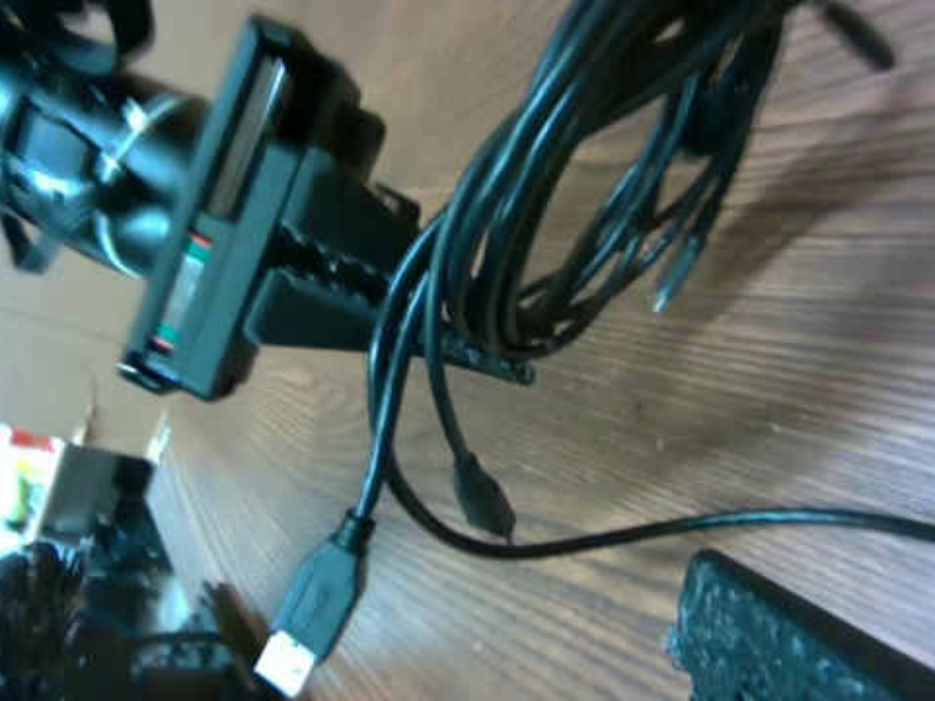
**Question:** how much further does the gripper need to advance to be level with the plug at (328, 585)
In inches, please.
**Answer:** 1.8 inches.

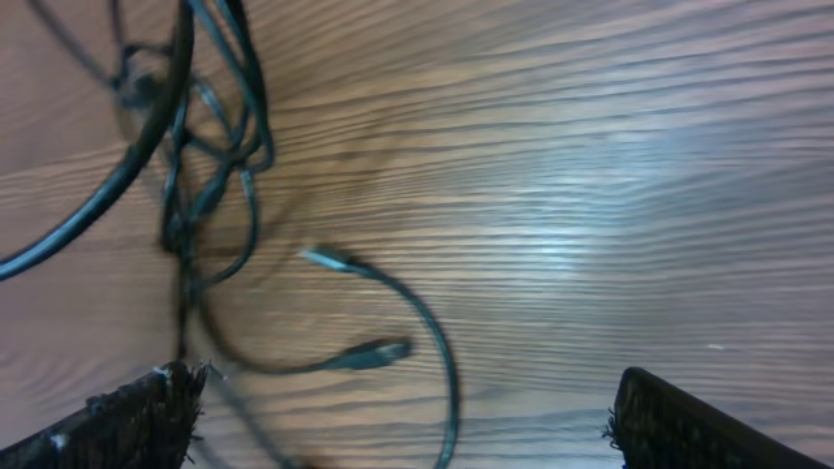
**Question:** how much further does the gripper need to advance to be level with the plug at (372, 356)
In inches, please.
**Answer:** 4.2 inches.

